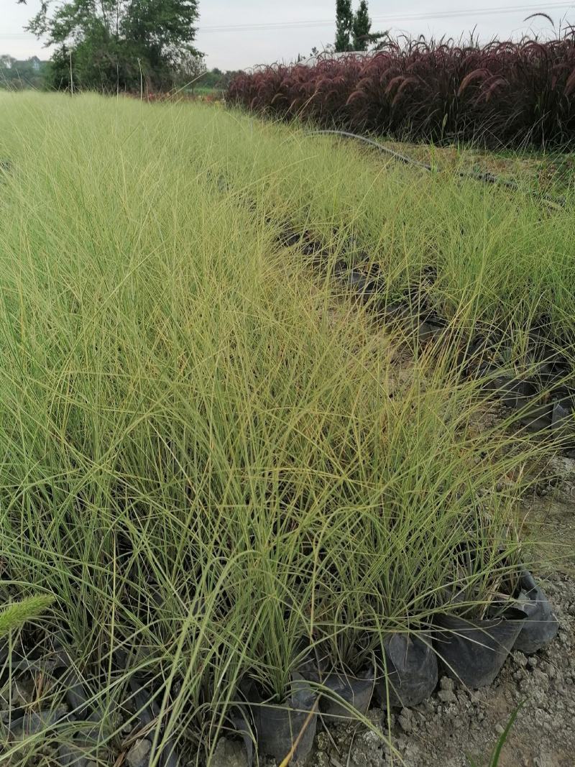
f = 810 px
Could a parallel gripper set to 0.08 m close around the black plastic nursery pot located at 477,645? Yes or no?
no
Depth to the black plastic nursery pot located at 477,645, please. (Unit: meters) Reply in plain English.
The camera is 1.33 m from the black plastic nursery pot located at 477,645.
